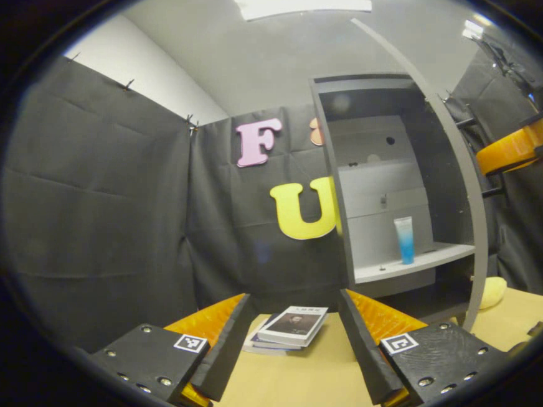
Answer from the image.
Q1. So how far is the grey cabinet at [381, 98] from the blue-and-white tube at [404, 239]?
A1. 55.7 centimetres

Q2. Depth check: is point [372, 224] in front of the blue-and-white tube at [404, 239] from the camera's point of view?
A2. No

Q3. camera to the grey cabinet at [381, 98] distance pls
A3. 53.7 centimetres

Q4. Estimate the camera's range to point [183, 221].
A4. 110.6 centimetres

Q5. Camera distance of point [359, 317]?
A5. 9.4 centimetres

